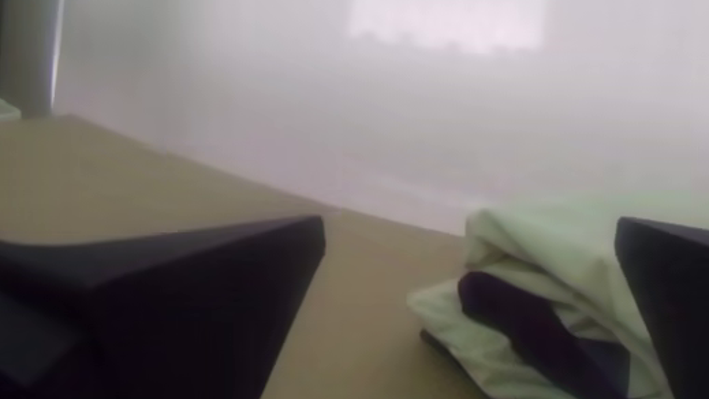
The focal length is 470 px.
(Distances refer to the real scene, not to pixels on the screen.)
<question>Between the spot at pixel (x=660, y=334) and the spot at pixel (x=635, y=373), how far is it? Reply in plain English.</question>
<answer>Measured in 3D, the distance from the spot at pixel (x=635, y=373) to the spot at pixel (x=660, y=334) is 171 millimetres.</answer>
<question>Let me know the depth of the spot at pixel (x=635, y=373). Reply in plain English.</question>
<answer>From the lens, the spot at pixel (x=635, y=373) is about 208 millimetres away.</answer>
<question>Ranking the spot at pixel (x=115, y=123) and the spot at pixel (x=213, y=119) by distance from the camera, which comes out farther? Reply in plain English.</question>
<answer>Measured from the camera, the farther of the spot at pixel (x=115, y=123) and the spot at pixel (x=213, y=119) is the spot at pixel (x=115, y=123).</answer>
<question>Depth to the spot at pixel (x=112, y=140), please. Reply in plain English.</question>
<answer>Measured from the camera, the spot at pixel (x=112, y=140) is 754 millimetres away.</answer>
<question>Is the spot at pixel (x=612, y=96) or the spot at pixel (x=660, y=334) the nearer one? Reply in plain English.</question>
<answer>Comparing the spot at pixel (x=612, y=96) and the spot at pixel (x=660, y=334), the smaller distance from the camera belongs to the spot at pixel (x=660, y=334).</answer>
